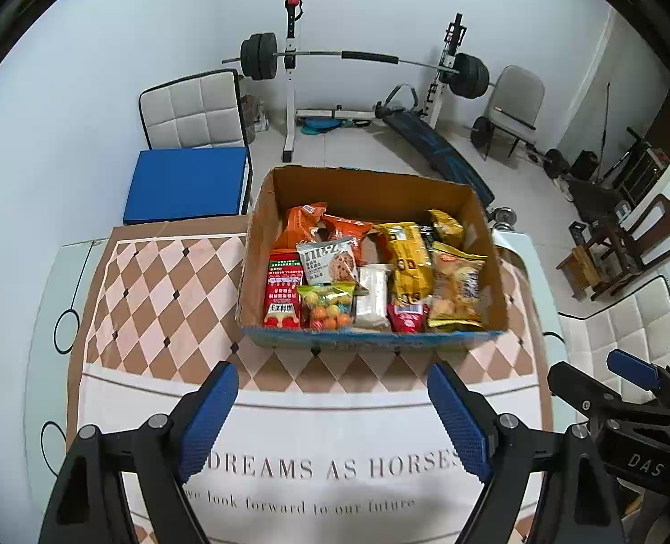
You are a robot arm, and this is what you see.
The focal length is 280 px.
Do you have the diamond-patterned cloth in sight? yep
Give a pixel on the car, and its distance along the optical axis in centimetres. no car in this image
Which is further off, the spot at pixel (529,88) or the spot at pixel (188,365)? the spot at pixel (529,88)
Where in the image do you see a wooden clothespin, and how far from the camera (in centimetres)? no wooden clothespin in view
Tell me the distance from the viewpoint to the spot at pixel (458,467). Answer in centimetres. 29.9 cm
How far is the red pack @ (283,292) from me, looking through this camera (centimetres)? 39.2 cm
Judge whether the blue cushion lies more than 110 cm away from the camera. nope
